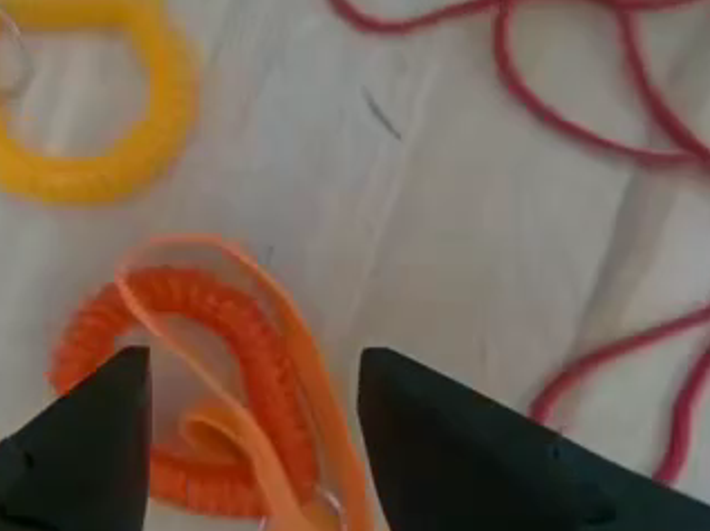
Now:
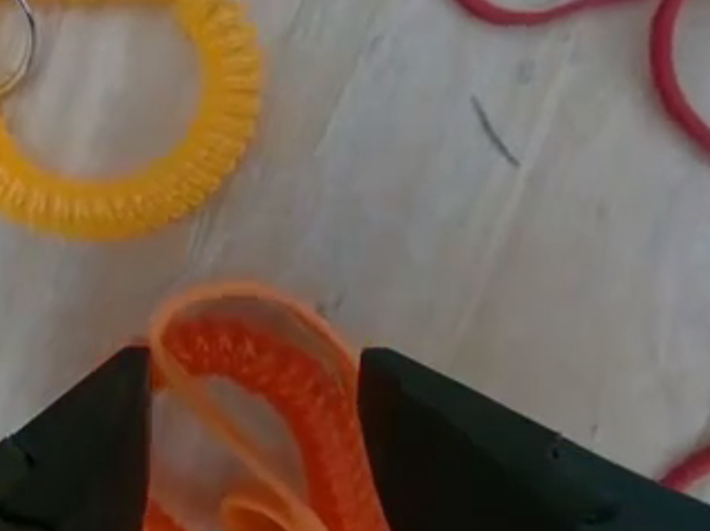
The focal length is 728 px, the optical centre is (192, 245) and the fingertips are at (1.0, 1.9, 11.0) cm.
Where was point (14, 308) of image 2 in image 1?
[11, 265]
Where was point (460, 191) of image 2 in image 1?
[359, 161]
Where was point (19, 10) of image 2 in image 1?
[11, 36]
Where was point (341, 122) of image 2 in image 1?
[262, 111]
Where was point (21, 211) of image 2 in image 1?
[14, 187]
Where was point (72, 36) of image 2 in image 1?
[52, 55]
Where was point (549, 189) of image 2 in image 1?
[429, 156]
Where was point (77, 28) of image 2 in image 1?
[55, 49]
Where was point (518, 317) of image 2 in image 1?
[415, 259]
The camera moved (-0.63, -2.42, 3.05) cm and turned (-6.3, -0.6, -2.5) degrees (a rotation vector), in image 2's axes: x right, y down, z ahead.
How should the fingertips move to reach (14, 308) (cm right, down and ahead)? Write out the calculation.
In image 1: (11, 265)
Lens distortion: small
Without the rotation = (11, 265) rotated by (6.3, 0.6, 2.5) degrees = (19, 177)
Shift in y = 177 - 308 = -131 px
Pixels from centre = 177 - 245 = -68 px
Depth = (focal length * move down - pixels from centre * move ahead) / shift = (728 * (-2.42) - (-68) * 3.05) / (-131) = (-1761.76 - (-207.4)) / (-131) = -1554.36 / (-131) = 11.9 cm
Right of the camera = (x - centre x) * depth / focal length = (14 - 192) * 11.9 / 728 = -2.9 cm
Down from the camera = (y - centre y) * depth / focal length = (308 - 245) * 11.9 / 728 = 1.0 cm
From the fingertips = (right, down, depth) - fingertips = (-2.9, 1.0, 11.9) - (1.0, 1.9, 11.0) = (-3.9, -0.9, 0.9) cm
Between the fingers? maybe
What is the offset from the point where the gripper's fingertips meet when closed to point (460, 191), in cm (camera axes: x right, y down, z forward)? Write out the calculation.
In image 1: (359, 161)
Lens distortion: small
Without the rotation = (359, 161) rotated by (6.3, 0.6, 2.5) degrees = (376, 86)
Shift in y = 86 - 191 = -105 px
Pixels from centre = 86 - 245 = -159 px
Depth = (focal length * move down - pixels from centre * move ahead) / shift = (728 * (-2.42) - (-159) * 3.05) / (-105) = (-1761.76 - (-484.95)) / (-105) = -1276.81 / (-105) = 12.2 cm
Right of the camera = (x - centre x) * depth / focal length = (460 - 192) * 12.2 / 728 = 4.5 cm
Down from the camera = (y - centre y) * depth / focal length = (191 - 245) * 12.2 / 728 = -0.9 cm
From the fingertips = (right, down, depth) - fingertips = (4.5, -0.9, 12.2) - (1.0, 1.9, 11.0) = (3.5, -2.8, 1.2) cm
Between the fingers? no
